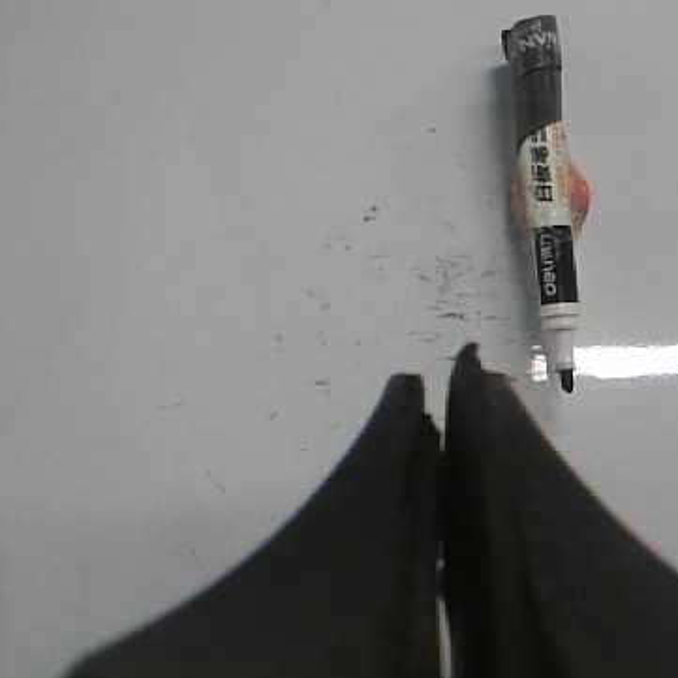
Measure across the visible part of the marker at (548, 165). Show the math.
Physical size: about 13.5 cm
Endpoints: (538, 17), (564, 388)
Size in pixels = sqrt((564 - 538)^2 + (388 - 17)^2) = 372 px
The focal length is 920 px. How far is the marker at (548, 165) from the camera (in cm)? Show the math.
Depth = focal length * physical size / size in pixels = 920 * 13.5 / 372 = 33.4 cm
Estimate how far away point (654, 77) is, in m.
0.362
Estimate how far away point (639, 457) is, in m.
0.333
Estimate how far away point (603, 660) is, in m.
0.060
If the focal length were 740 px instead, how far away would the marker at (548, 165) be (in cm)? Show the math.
Depth = focal length * physical size / size in pixels = 740 * 13.5 / 372 = 26.9 cm
